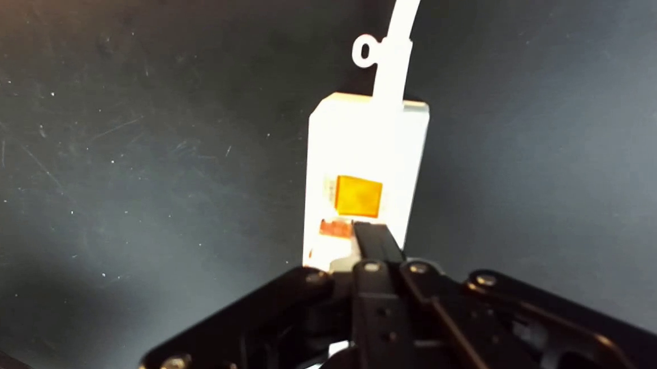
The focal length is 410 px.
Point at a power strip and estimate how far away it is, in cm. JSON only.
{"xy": [364, 143], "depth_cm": 19.0}
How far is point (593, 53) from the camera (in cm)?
17.3
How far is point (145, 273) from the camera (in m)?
0.34
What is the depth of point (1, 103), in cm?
29.5
